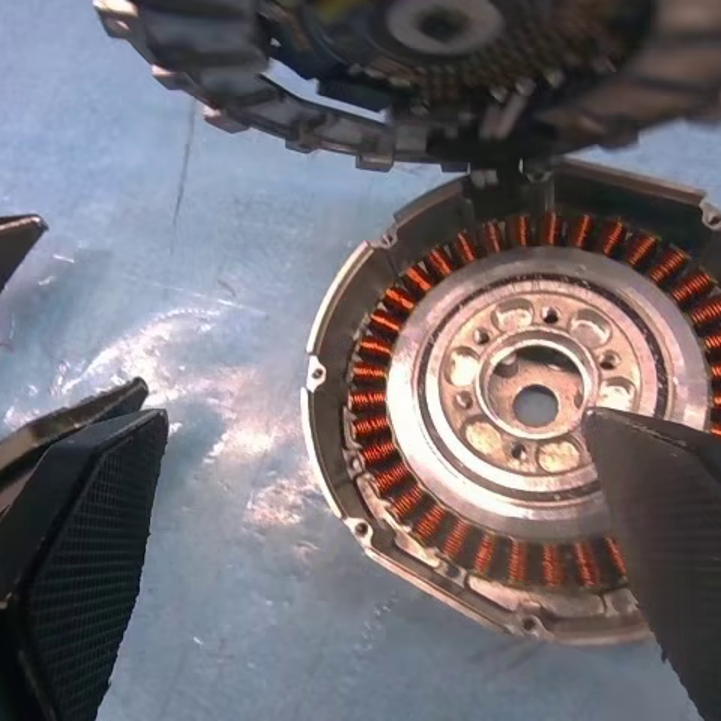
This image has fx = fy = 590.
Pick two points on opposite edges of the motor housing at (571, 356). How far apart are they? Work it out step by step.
True size ≈ 9.5 cm
Edges: (431, 592), (674, 186)
Size in the image = sqrt((674 - 431)^2 + (592 - 186)^2) = 473 px
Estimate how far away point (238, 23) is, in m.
0.083
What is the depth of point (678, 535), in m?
0.077
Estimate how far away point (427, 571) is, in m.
0.124
